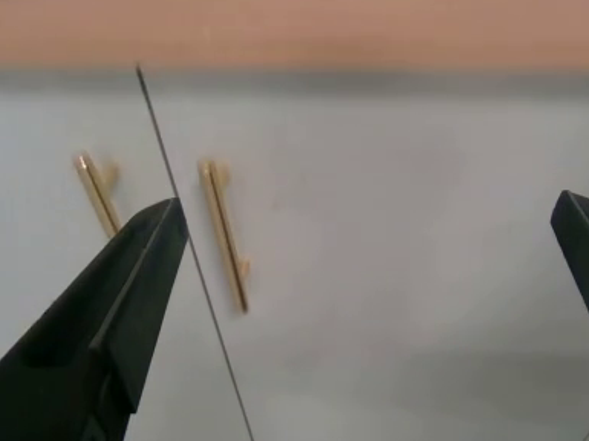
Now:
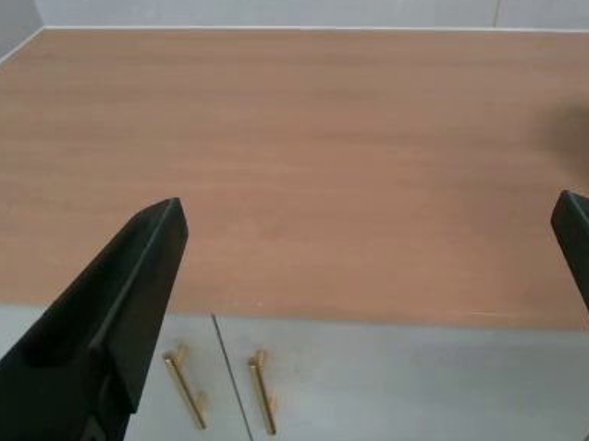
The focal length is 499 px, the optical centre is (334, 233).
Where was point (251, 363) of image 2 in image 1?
[205, 176]
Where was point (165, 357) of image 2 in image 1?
[77, 163]
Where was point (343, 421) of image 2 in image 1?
[342, 301]
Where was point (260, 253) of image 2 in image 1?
out of view
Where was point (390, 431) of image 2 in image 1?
[407, 319]
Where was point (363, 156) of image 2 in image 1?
out of view
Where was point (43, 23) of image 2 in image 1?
out of view
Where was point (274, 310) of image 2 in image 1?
[228, 35]
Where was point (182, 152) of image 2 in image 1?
out of view
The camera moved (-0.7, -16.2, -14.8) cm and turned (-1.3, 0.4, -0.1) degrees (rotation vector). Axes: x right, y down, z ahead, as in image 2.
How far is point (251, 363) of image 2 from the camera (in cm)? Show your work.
Match in image 1: (205, 176)
Lens distortion: small
Corrected for the turn = (205, 176) rotated by (1.3, -0.4, 0.1) degrees = (201, 164)
Disparity in y = 164 - 363 = -199 px
Pixels from centre = 164 - 233 = -69 px
Depth = (focal length × move down - pixels from centre × move ahead) / disparity = (499 × (-16.2) - (-69) × (-14.8)) / (-199) = (-8083.8 - 1021.2) / (-199) = -9105 / (-199) = 45.8 cm
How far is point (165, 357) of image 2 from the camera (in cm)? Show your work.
Match in image 1: (77, 163)
Lens distortion: small
Corrected for the turn = (77, 163) rotated by (1.3, -0.4, 0.1) degrees = (72, 151)
Disparity in y = 151 - 357 = -206 px
Pixels from centre = 151 - 233 = -82 px
Depth = (focal length × move down - pixels from centre × move ahead) / disparity = (499 × (-16.2) - (-82) × (-14.8)) / (-206) = (-8083.8 - 1213.6) / (-206) = -9297.4 / (-206) = 45.1 cm
